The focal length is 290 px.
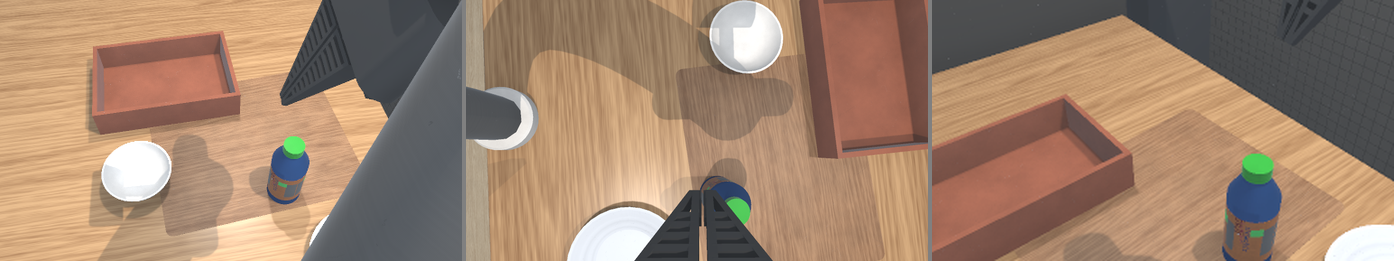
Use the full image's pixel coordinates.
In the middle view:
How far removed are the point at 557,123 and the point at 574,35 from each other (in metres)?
0.137

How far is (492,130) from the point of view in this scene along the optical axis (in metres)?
0.352

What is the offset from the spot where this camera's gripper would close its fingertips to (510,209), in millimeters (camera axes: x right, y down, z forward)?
(-271, 82, 272)

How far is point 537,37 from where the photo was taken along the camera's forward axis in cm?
43.8

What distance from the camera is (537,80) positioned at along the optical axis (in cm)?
43.4

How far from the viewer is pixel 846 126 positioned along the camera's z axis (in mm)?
468

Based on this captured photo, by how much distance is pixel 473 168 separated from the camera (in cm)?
116.2

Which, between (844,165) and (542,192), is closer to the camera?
(542,192)

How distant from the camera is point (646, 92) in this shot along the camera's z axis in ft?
1.466

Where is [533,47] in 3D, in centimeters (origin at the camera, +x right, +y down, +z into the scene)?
(-24.5, -12.6, 43.6)

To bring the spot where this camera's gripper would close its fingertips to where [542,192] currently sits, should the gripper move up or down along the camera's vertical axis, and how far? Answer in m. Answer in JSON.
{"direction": "down", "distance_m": 0.058}

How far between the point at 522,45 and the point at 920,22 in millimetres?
608

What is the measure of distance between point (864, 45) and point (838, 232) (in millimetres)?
307

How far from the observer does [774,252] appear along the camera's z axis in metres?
0.448

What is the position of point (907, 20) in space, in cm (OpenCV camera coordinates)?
(34.1, -17.8, 46.9)

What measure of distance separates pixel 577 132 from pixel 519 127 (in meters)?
0.075

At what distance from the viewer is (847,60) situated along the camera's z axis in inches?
18.74

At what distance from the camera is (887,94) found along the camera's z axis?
478mm

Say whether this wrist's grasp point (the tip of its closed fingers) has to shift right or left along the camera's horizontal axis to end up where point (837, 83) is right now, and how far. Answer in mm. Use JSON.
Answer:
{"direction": "right", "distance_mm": 225}

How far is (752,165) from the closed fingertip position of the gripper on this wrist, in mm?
320

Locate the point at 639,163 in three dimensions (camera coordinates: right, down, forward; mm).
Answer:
(-86, 51, 439)

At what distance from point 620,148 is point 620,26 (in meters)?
0.189

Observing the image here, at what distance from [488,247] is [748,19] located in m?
1.304

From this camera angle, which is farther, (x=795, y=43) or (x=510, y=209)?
(x=795, y=43)
